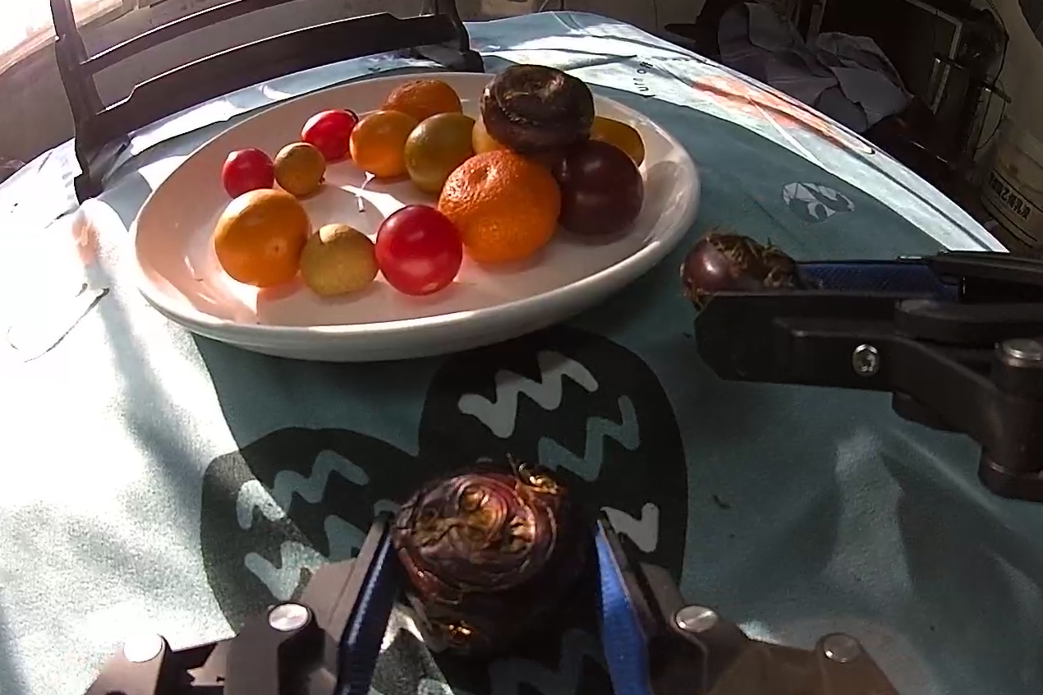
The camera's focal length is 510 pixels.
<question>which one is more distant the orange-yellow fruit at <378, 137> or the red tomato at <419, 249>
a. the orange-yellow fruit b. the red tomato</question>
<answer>a</answer>
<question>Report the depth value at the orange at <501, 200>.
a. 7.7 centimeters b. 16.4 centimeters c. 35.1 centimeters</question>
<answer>b</answer>
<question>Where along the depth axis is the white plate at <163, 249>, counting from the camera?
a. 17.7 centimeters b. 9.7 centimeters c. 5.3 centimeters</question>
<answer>a</answer>
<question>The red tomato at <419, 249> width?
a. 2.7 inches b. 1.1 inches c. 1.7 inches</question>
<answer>b</answer>
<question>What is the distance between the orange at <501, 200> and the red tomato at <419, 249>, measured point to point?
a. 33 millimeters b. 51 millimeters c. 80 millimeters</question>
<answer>a</answer>
